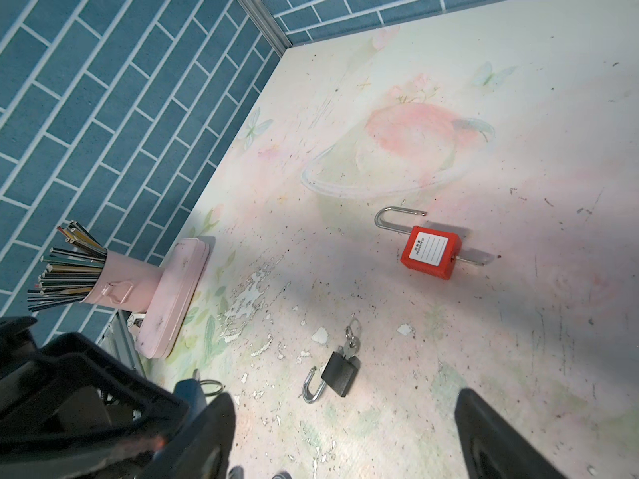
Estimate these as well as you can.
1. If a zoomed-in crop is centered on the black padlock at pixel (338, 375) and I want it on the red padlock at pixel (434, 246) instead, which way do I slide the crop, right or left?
right
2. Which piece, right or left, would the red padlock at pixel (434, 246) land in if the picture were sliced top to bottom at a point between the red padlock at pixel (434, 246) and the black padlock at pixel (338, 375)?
right
